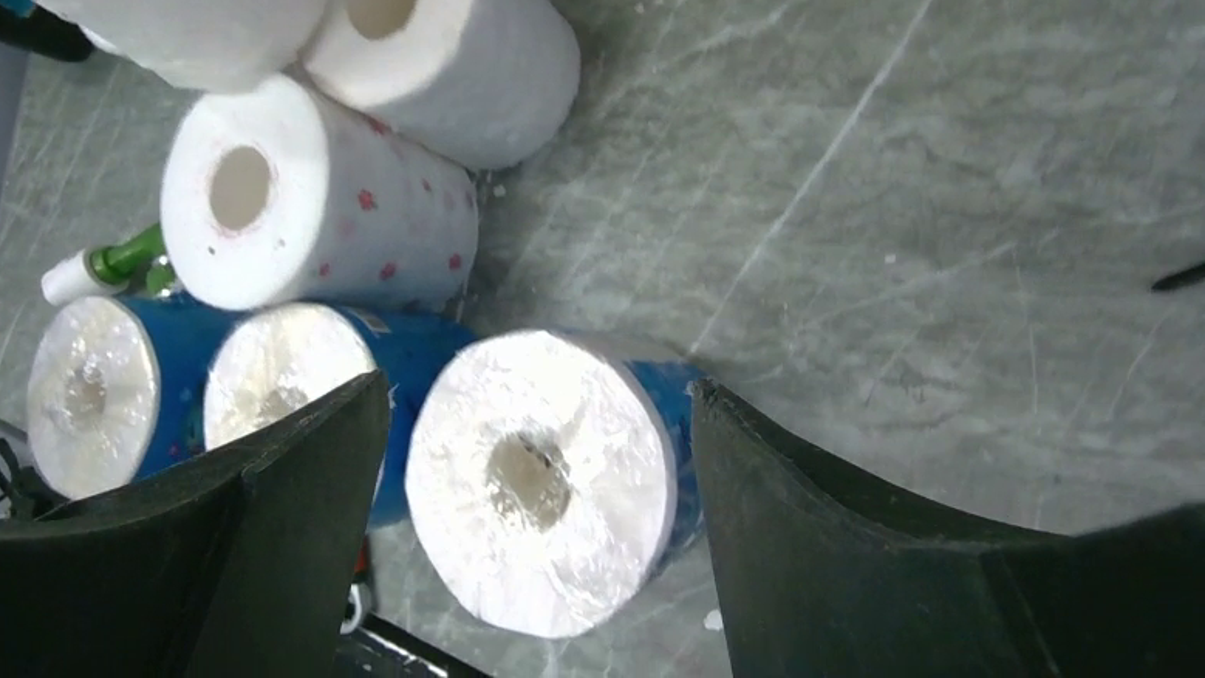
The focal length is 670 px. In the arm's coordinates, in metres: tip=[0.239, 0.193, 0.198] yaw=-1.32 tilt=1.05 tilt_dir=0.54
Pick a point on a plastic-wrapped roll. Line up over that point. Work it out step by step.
Plastic-wrapped roll: pixel (551, 468)
Spot straight below the gripper: (729, 384)
Gap right in the picture ≈ -0.041 m
Gap up in the picture ≈ -0.030 m
Picture right, in the arm's axes = (cos(yaw), sin(yaw)) = (cos(-1.32), sin(-1.32)) = (0.248, -0.969)
Picture up, in the arm's axes = (-sin(yaw), cos(yaw)) = (0.969, 0.248)
Move = gap right × picture right + gap up × picture up = -0.041 × (0.248, -0.969) + (-0.030) × (0.969, 0.248) = (-0.039, 0.032) m
Goal = tip + move = (0.239, 0.193) + (-0.039, 0.032) = (0.200, 0.225) m
Length of the move = √((-0.039)² + 0.032²) = 0.050 m
Already lined up (within 0.02 m)? 0.050 ≥ 0.02, so no
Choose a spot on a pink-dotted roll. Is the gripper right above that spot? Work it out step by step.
Pink-dotted roll: pixel (314, 209)
Spot straight below the gripper: (729, 384)
Gap right in the picture ≈ -0.143 m
Gap up in the picture ≈ 0.072 m
Picture right, in the arm's axes = (cos(yaw), sin(yaw)) = (cos(-1.32), sin(-1.32)) = (0.248, -0.969)
Picture up, in the arm's axes = (-sin(yaw), cos(yaw)) = (0.969, 0.248)
Move = gap right × picture right + gap up × picture up = -0.143 × (0.248, -0.969) + 0.072 × (0.969, 0.248) = (0.034, 0.156) m
Goal = tip + move = (0.239, 0.193) + (0.034, 0.156) = (0.273, 0.349) m
Length of the move = √(0.034² + 0.156²) = 0.160 m
Lined up (within 0.02 m)? 0.160 ≥ 0.02, so no
